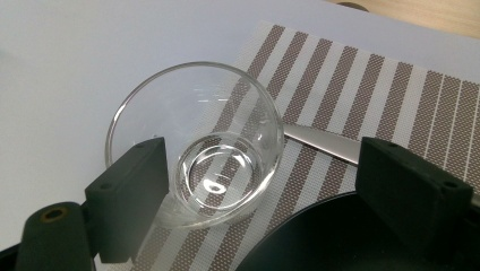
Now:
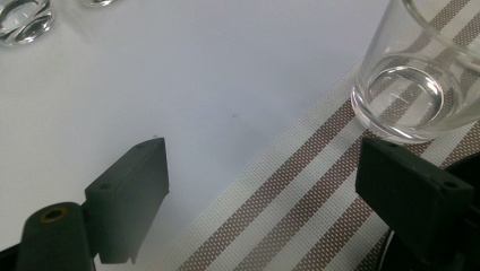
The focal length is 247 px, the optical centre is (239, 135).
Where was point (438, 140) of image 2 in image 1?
[259, 210]
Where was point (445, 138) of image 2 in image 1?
[265, 205]
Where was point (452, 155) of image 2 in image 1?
[272, 221]
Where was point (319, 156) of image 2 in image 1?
[157, 262]
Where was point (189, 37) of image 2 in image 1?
[13, 161]
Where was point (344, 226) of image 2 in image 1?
out of view
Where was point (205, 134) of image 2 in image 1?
out of view
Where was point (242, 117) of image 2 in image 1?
hidden
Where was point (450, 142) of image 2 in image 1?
[268, 209]
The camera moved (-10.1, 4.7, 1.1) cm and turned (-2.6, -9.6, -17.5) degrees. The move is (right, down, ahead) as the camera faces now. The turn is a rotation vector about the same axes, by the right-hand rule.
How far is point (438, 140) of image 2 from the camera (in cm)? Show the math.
Match in image 1: (259, 210)
Lens distortion: small
Corrected for the turn = (259, 210) rotated by (2.6, 9.6, 17.5) degrees = (278, 208)
Parallax in x = 278 − 438 = -160 px
Pixels from centre = 278 − 239 = 39 px
Depth = (focal length × move right − pixels from centre × move ahead) / parallax = (247 × (-10.1) − 39 × 1.1) / (-160) = (-2494.7 − 42.9) / (-160) = -2537.6 / (-160) = 15.9 cm
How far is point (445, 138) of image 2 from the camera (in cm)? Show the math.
Match in image 1: (265, 205)
Lens distortion: small
Corrected for the turn = (265, 205) rotated by (2.6, 9.6, 17.5) degrees = (286, 206)
Parallax in x = 286 − 445 = -159 px
Pixels from centre = 286 − 239 = 47 px
Depth = (focal length × move right − pixels from centre × move ahead) / parallax = (247 × (-10.1) − 47 × 1.1) / (-159) = (-2494.7 − 51.7) / (-159) = -2546.4 / (-159) = 16.0 cm
